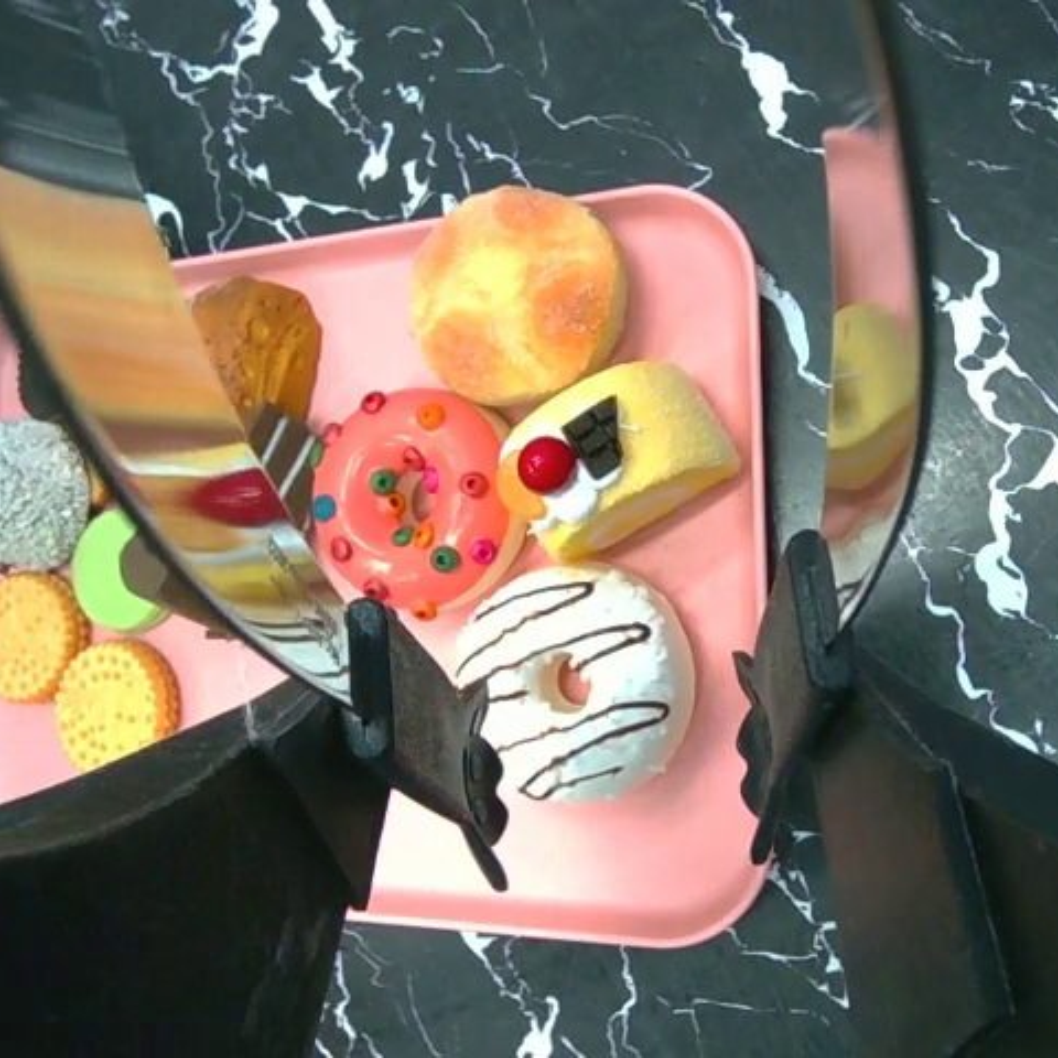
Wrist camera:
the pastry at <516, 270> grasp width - 62 mm.
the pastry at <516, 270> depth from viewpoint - 265 mm.
